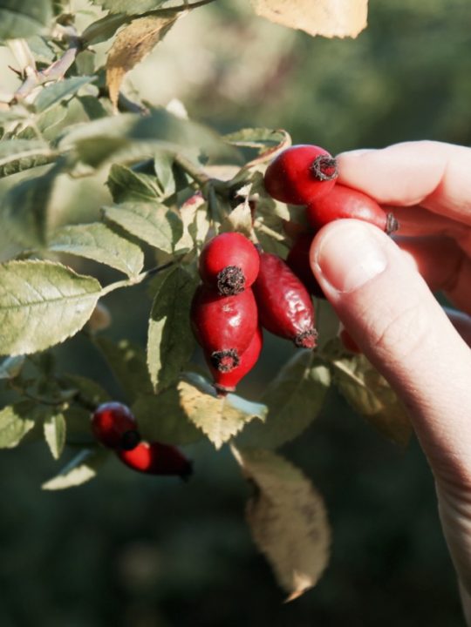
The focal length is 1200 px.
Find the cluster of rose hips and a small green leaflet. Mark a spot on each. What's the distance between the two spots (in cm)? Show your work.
Cluster of rose hips: at (268, 276), depth ≈ 23.9 cm
Small green leaflet: at (170, 326), depth ≈ 24.0 cm
Offset in the image plane ≈ 2.2 cm
Depth offset = 24.0 - 23.9 = 0.1 cm
Distance = √(offset in the image plane² + depth offset²) = √(2.2² + 0.1²) = 2.2 cm
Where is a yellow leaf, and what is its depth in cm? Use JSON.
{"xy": [286, 520], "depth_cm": 28.3}
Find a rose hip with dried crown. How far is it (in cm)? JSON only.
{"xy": [284, 302], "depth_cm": 23.7}
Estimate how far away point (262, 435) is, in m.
0.288
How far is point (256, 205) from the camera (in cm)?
24.6
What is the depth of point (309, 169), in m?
0.234
